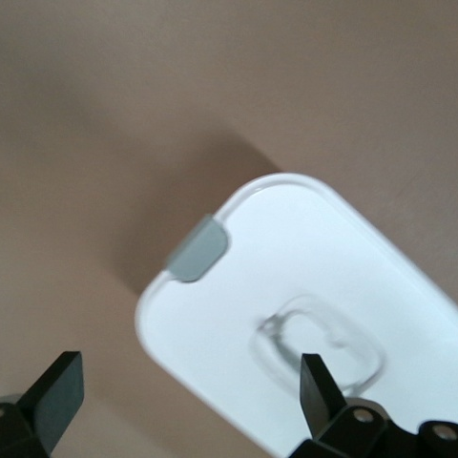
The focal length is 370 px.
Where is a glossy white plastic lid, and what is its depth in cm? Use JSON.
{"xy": [305, 279], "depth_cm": 33.6}
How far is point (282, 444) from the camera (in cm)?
39.2
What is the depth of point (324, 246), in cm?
32.6
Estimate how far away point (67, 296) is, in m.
0.53
